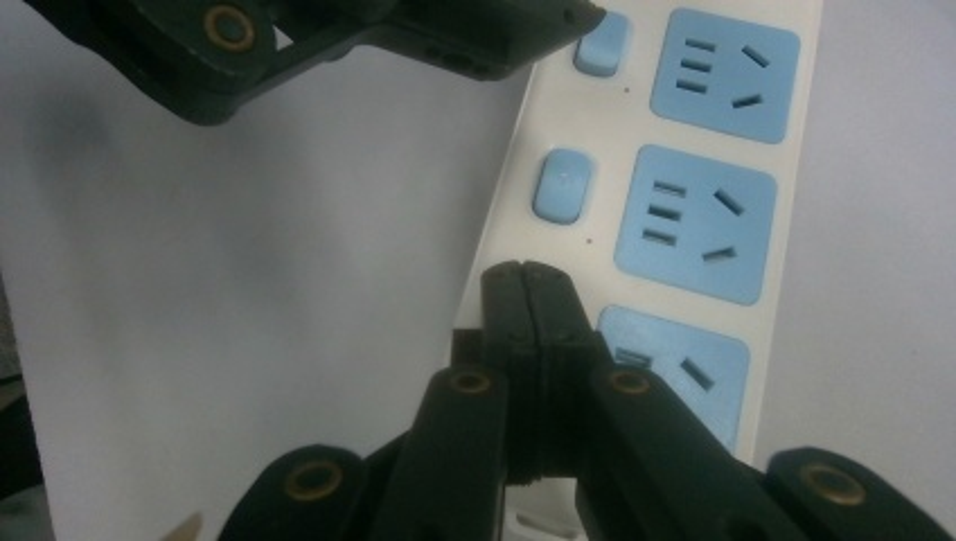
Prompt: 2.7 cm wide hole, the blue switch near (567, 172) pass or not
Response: yes

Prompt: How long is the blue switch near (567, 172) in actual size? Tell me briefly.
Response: About 1.9 cm, I think.

